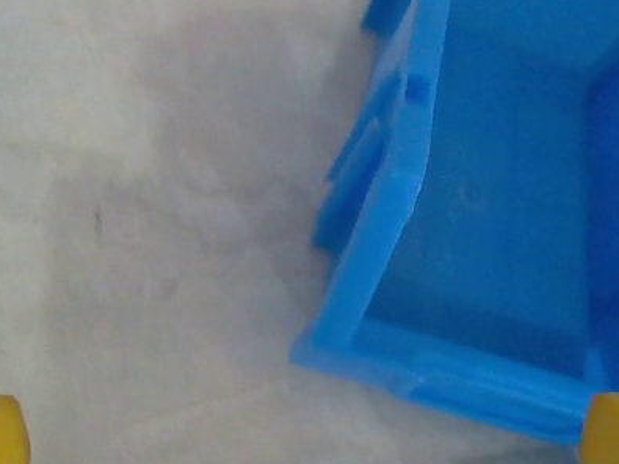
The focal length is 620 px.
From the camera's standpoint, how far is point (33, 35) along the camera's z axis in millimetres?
282

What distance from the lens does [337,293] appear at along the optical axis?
0.195 m

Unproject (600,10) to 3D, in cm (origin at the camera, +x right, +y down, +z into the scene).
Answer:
(15.2, -11.6, 31.6)

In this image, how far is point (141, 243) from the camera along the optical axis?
25.6cm

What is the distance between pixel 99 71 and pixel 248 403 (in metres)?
0.166

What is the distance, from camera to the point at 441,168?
12.09 inches

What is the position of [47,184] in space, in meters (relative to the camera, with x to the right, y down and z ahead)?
(-0.110, -0.020, 0.255)

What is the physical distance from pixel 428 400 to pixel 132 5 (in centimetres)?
23.3

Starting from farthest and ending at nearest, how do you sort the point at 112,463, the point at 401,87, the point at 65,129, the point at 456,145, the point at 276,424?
the point at 456,145 > the point at 65,129 > the point at 276,424 > the point at 112,463 > the point at 401,87

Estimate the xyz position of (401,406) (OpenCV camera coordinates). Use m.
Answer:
(0.038, 0.072, 0.258)

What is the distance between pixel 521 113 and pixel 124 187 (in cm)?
21.2

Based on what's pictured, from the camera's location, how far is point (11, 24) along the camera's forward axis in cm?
28.1

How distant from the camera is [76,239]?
25.0cm

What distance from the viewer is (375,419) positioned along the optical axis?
253mm

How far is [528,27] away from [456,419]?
213 mm

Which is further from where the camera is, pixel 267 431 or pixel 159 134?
pixel 159 134

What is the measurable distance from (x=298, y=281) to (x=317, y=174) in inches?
2.15

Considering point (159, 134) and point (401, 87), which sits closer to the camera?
point (401, 87)

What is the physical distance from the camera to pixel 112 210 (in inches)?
10.18

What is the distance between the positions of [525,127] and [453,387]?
0.565 feet

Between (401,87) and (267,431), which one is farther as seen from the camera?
(267,431)

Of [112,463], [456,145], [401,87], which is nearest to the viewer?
[401,87]

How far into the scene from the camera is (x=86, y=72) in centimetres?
28.1
